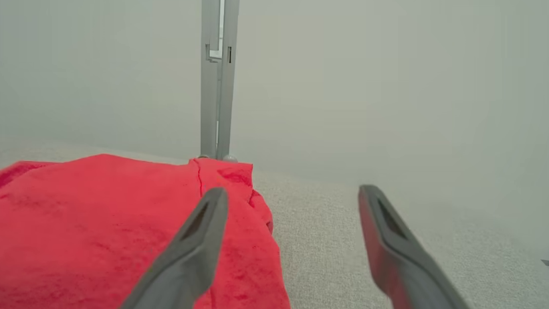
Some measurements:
What's the depth of the garment @ (114, 250) in this frame?
(a) 12 cm (b) 43 cm (c) 23 cm
Answer:
c
Is it the point at (452, 152) or the point at (438, 203) that's closer to the camera?
(a) the point at (452, 152) (b) the point at (438, 203)
Answer:
b
In three-dimensional space, how far apart are the point at (438, 203) and the garment @ (114, 250)?
(a) 30 cm (b) 21 cm (c) 44 cm
Answer:
c
How far from the camera would you say the point at (254, 129) is?
(a) 80 cm (b) 125 cm
Answer:
a
What depth does the camera see the point at (29, 47) at?
(a) 365 cm (b) 76 cm (c) 216 cm (d) 128 cm
Answer:
b
Find the distance between the point at (452, 152) and the point at (146, 35).
(a) 47 cm (b) 119 cm (c) 188 cm (d) 75 cm
Answer:
d
